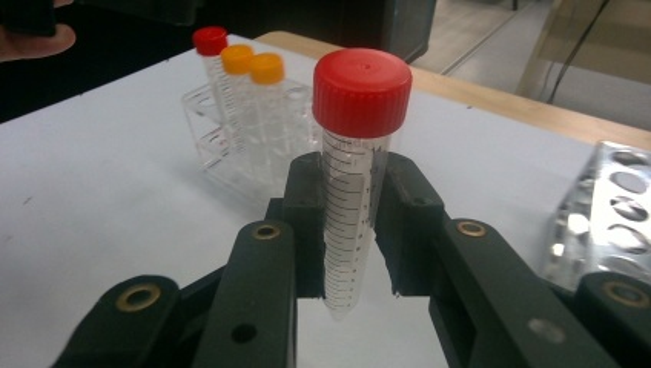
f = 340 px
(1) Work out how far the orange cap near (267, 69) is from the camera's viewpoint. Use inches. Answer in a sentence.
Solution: The orange cap near (267, 69) has a depth from the camera of 7.5 in.
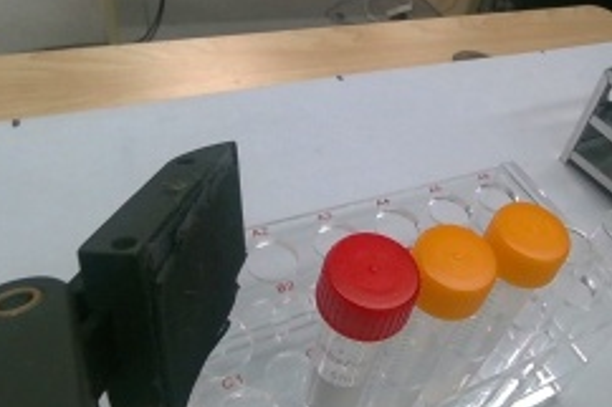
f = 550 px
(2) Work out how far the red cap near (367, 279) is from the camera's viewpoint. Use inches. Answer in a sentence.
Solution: The red cap near (367, 279) has a depth from the camera of 4.4 in.
